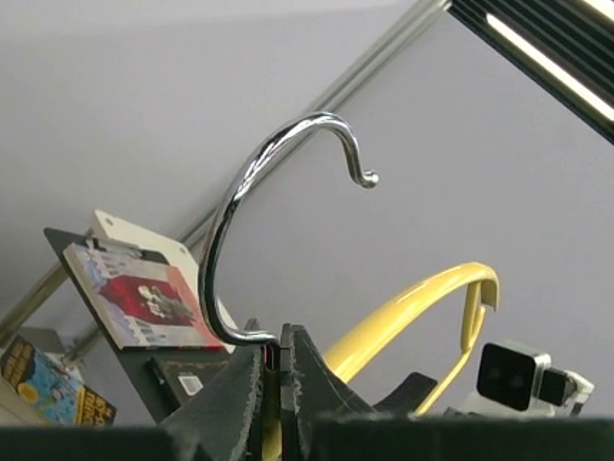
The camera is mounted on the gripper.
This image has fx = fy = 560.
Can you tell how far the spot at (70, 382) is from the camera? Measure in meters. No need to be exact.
0.85m.
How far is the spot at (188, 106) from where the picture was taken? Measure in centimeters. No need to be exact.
It's about 86cm away.
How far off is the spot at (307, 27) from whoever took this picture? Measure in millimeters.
It's about 881mm away.
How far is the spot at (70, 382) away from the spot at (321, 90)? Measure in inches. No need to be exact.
Looks like 25in.
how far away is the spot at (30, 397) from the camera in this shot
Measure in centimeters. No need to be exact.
76cm from the camera.
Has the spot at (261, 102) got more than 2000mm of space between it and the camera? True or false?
False.
